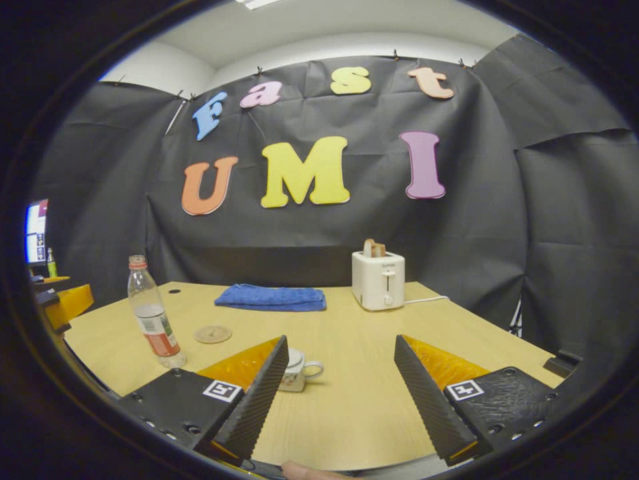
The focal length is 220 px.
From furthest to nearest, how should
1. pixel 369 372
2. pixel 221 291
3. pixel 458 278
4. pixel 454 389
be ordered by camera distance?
pixel 221 291
pixel 458 278
pixel 369 372
pixel 454 389

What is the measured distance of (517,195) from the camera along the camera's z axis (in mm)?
589

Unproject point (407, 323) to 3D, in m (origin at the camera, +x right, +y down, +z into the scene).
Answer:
(0.213, 0.228, 0.468)

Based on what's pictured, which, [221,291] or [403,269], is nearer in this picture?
[403,269]

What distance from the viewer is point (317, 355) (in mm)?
356

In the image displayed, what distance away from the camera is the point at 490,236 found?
25.59 inches

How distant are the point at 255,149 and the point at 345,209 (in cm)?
52.8

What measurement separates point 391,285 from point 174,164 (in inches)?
51.33

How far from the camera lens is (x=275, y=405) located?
0.20 m

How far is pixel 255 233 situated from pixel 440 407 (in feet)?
2.96

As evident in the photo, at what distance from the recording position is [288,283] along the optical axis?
2.922 feet

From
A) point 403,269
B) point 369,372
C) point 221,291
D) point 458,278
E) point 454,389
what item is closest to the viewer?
point 454,389

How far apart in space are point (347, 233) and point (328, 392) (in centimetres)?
65.0

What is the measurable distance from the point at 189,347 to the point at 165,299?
18.65 inches

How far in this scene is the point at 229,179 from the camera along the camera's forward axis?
0.92m

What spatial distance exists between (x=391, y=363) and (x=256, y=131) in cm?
110.4

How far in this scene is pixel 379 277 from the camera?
0.56 metres

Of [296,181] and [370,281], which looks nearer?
[370,281]

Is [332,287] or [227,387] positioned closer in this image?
[227,387]

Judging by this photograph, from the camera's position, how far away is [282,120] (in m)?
0.88

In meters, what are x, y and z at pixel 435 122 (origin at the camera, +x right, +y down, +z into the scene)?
(0.450, -0.561, 0.681)

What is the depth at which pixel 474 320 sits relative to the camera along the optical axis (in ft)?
1.34

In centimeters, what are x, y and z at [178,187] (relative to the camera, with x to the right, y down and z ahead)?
(-78.0, -34.9, 99.1)
